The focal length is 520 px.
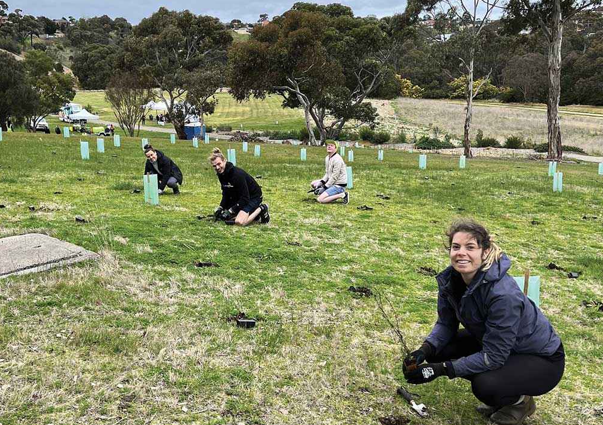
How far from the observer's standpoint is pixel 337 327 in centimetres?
502

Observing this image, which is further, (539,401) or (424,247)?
(424,247)

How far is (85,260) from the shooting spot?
615cm

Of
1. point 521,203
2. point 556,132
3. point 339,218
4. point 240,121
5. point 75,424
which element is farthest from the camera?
point 240,121

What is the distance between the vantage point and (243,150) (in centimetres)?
2501

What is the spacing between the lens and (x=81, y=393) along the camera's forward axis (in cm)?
359

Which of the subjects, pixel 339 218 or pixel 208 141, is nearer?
pixel 339 218

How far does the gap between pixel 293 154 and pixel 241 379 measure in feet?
70.6

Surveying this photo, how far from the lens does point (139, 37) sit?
4785 centimetres

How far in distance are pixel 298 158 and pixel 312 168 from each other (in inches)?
155

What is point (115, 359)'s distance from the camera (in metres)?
4.07

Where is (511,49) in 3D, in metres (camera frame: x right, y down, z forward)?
(13.74, -10.66, 34.28)

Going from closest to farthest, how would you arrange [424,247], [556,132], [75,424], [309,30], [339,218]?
[75,424] < [424,247] < [339,218] < [556,132] < [309,30]

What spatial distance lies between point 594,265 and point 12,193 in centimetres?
1033

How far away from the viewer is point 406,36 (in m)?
40.6

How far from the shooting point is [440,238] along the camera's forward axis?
8.84m

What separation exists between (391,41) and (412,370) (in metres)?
40.4

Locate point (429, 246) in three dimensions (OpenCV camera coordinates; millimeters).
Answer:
(2028, 530, 8270)

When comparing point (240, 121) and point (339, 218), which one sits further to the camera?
point (240, 121)

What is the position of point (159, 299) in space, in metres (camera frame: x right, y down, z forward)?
(-1.45, 0.88, 5.32)

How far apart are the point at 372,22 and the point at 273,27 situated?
8.65 meters

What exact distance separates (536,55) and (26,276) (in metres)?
82.7

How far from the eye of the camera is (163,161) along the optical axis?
11153 mm
